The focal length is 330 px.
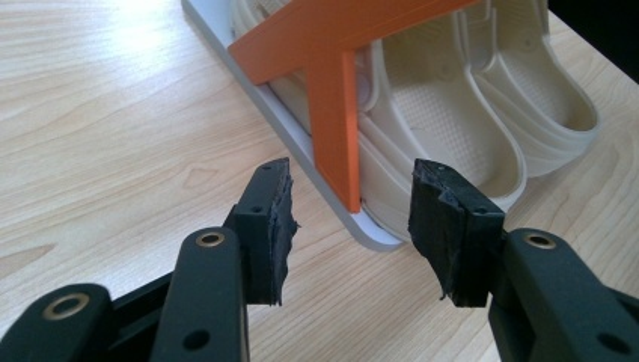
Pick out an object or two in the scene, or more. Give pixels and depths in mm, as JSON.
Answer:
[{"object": "orange support", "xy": [332, 113], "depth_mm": 168}, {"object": "beige slippers", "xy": [443, 113], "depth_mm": 208}]

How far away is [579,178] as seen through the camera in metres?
0.303

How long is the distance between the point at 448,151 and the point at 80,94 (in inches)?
8.73

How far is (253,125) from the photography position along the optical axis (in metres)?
0.218

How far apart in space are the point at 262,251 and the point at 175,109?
0.525 ft

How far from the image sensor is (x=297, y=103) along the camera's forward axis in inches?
8.15

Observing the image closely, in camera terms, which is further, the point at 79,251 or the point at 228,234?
the point at 79,251

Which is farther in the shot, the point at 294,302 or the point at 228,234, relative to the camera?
the point at 294,302

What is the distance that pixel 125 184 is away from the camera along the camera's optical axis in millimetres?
173

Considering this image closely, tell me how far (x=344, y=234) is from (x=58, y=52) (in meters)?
0.209

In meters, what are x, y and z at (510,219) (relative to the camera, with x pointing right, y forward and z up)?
(0.146, 0.247, -0.030)

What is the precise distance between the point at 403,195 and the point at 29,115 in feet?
0.672

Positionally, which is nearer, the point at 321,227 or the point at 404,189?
the point at 404,189

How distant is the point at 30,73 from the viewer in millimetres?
187

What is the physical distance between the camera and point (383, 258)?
7.73 inches

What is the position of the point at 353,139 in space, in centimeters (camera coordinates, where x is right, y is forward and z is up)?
(1.8, 16.9, 2.1)

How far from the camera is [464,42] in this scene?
0.199 meters

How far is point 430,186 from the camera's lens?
89 millimetres
